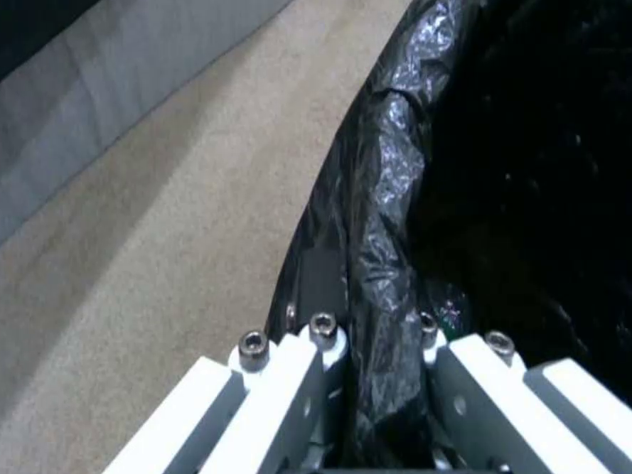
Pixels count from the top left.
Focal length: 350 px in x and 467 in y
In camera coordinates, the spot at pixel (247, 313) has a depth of 45.5 cm.
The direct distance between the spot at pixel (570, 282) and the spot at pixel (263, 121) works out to 49.9 cm.
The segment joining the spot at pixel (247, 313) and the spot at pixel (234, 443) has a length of 39.9 cm.
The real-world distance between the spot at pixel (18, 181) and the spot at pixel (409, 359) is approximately 54.3 cm.
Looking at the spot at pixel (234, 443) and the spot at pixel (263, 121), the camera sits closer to the spot at pixel (234, 443).
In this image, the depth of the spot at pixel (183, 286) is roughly 46.2 cm.
